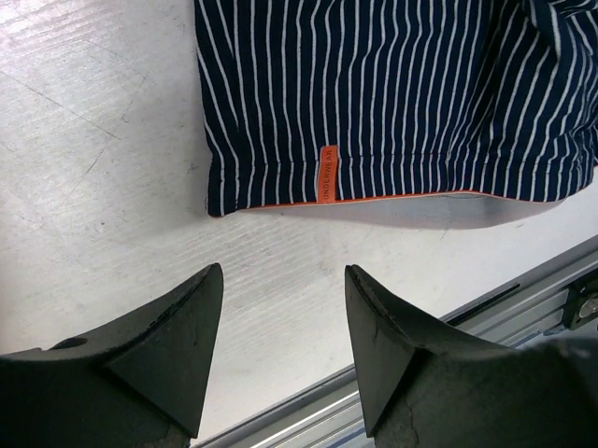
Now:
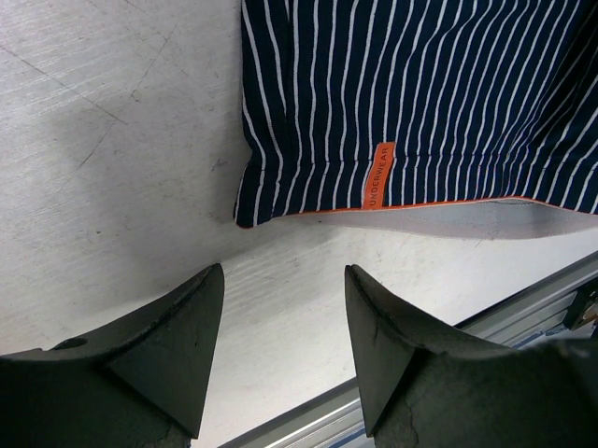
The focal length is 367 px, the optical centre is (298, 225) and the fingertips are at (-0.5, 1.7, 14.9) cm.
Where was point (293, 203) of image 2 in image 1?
[254, 197]
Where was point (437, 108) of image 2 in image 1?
[372, 116]
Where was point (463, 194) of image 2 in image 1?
[410, 189]
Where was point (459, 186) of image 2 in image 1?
[405, 181]
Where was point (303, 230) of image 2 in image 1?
[270, 222]
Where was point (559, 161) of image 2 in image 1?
[495, 157]
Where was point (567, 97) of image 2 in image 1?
[490, 102]
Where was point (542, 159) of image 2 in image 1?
[482, 156]
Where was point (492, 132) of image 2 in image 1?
[427, 133]
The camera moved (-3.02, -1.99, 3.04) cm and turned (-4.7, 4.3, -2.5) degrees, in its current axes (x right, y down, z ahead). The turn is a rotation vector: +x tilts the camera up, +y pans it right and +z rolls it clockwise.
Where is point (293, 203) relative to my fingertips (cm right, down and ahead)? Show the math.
In image 1: (254, 197)
Lens distortion: small
Without the rotation = (254, 197) rotated by (4.7, -4.3, 2.5) degrees = (227, 163)
Shift in x = 227 - 293 = -66 px
Pixels from centre = 227 - 298 = -71 px
Depth = (focal length * move right - pixels from centre * move ahead) / shift = (367 * (-3.02) - (-71) * 3.04) / (-66) = (-1108.34 - (-215.84)) / (-66) = -892.5 / (-66) = 13.5 cm
Right of the camera = (x - centre x) * depth / focal length = (293 - 298) * 13.5 / 367 = -0.2 cm
Down from the camera = (y - centre y) * depth / focal length = (203 - 225) * 13.5 / 367 = -0.8 cm
Offset = (right, down, depth) - fingertips = (-0.2, -0.8, 13.5) - (-0.5, 1.7, 14.9) = (0.3, -2.5, -1.4) cm
If I closed now, would that point be between the fingertips? no
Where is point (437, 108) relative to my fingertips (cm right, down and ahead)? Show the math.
In image 1: (372, 116)
Lens distortion: small
Without the rotation = (372, 116) rotated by (4.7, -4.3, 2.5) degrees = (351, 87)
Shift in x = 351 - 437 = -86 px
Pixels from centre = 351 - 298 = 53 px
Depth = (focal length * move right - pixels from centre * move ahead) / shift = (367 * (-3.02) - 53 * 3.04) / (-86) = (-1108.34 - 161.12) / (-86) = -1269.46 / (-86) = 14.8 cm
Right of the camera = (x - centre x) * depth / focal length = (437 - 298) * 14.8 / 367 = 5.6 cm
Down from the camera = (y - centre y) * depth / focal length = (108 - 225) * 14.8 / 367 = -4.7 cm
Offset = (right, down, depth) - fingertips = (5.6, -4.7, 14.8) - (-0.5, 1.7, 14.9) = (6.1, -6.4, -0.1) cm
If I closed now, would that point be between the fingertips? no
